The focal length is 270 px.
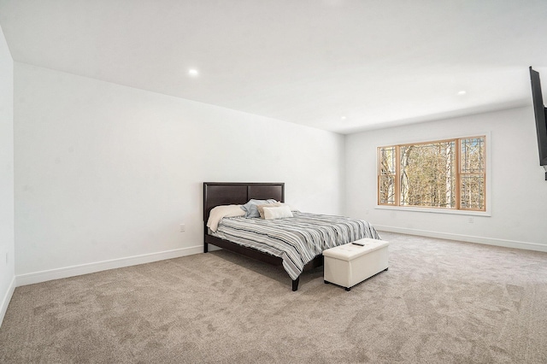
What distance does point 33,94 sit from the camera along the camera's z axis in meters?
3.30

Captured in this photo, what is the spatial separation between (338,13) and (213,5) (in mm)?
1034

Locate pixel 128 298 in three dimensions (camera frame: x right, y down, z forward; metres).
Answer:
(-1.50, 1.21, 2.83)

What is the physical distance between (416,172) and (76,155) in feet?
21.8

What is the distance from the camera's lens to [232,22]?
2.43m

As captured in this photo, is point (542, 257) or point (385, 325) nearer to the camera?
point (385, 325)

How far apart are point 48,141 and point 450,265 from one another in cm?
568

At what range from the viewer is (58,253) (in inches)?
135

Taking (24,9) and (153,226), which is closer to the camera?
(24,9)

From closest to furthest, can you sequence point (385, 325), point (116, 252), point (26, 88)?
point (385, 325) → point (26, 88) → point (116, 252)

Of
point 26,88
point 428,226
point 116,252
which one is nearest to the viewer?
point 26,88

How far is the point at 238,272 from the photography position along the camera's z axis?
145 inches

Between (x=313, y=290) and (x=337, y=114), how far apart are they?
12.2ft

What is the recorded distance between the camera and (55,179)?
3.42 m

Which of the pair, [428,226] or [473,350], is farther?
[428,226]

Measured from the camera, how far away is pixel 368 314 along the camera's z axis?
2.48m

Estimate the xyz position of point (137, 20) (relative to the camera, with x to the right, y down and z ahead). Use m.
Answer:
(-1.20, -1.42, 2.40)

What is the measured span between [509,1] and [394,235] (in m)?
5.01

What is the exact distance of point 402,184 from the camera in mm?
6703

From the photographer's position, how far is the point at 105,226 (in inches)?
149

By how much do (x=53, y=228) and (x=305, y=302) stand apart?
3.20 meters

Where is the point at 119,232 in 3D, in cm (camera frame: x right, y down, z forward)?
(-220, 73, 390)

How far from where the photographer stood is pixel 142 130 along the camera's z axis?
4133 millimetres
